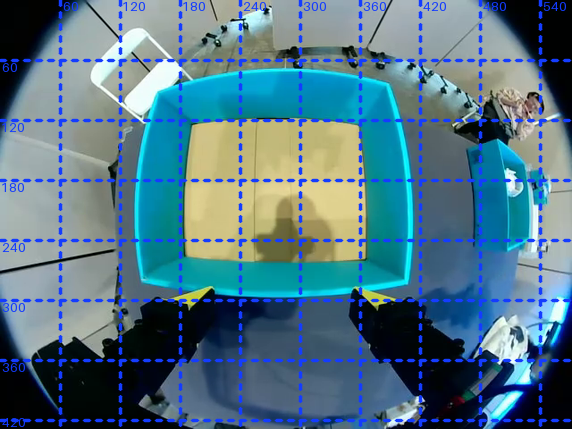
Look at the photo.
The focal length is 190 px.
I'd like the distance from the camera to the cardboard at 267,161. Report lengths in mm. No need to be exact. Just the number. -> 338
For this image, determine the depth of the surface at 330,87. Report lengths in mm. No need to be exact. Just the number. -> 231
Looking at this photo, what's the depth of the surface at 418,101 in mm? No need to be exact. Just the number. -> 1147
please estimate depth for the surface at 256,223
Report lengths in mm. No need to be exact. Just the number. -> 338
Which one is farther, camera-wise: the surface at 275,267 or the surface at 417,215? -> surface at 417,215
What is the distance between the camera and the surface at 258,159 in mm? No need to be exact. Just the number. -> 338
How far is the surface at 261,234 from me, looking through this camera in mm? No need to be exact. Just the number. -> 338
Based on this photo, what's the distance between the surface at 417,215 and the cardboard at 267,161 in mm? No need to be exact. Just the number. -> 343
